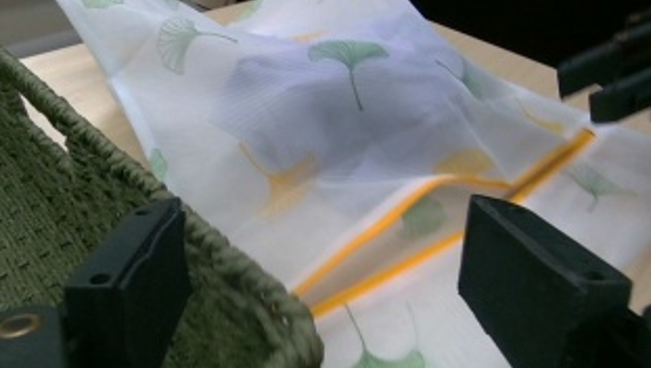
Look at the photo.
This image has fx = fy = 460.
The nearer to the camera, of the green woven basket located at [256, 293] and the white leaf-printed bag located at [340, 118], is the green woven basket.
The picture puts point [168, 320] at a depth of 9 centimetres.
Judging by eye, point [612, 208] is 35 centimetres from the camera.
The actual distance between point [549, 339] and the green woven basket located at [256, 293] is close to 7 centimetres.
From point [507, 235] to point [168, 320] it is 7 centimetres.
From the camera's viewpoint, the farther of point [342, 243] and point [231, 15] is point [231, 15].
The camera's distance to point [507, 235] comes out to 9 centimetres.
Relative to the camera, point [549, 339] sits at a depth of 7 centimetres.
